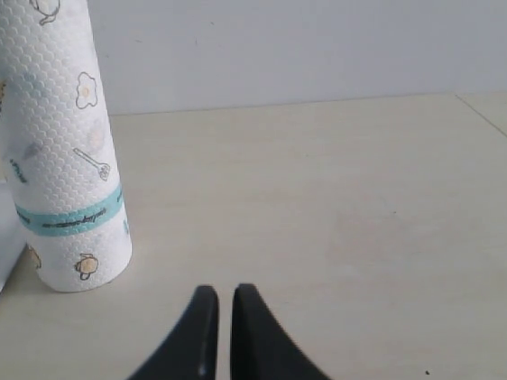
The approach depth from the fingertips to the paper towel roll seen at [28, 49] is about 7.2 inches.
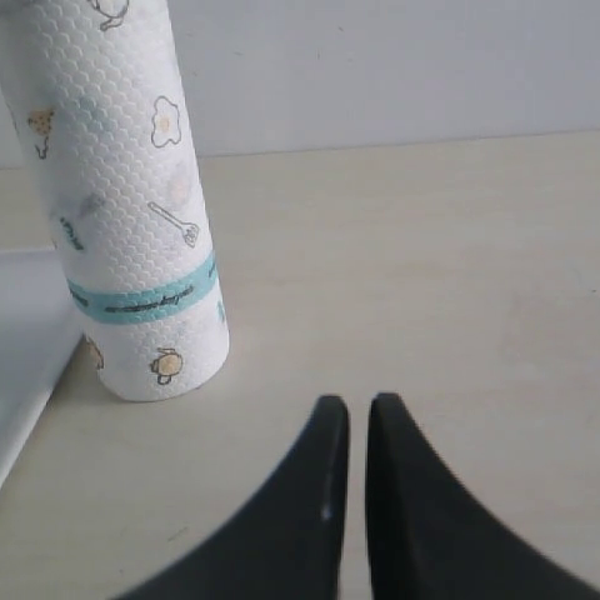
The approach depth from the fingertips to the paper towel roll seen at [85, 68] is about 7.2 inches.
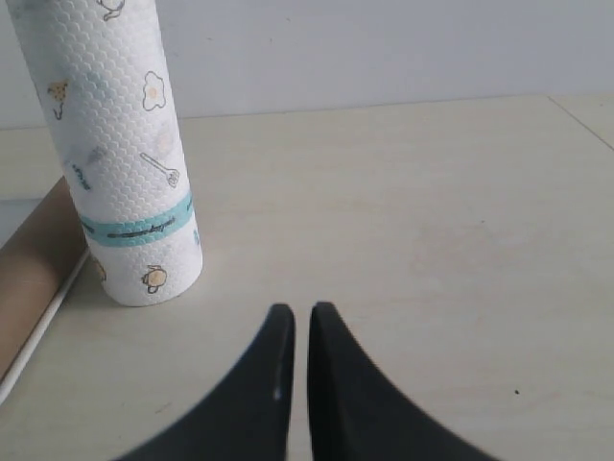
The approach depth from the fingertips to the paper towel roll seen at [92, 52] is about 7.2 inches.
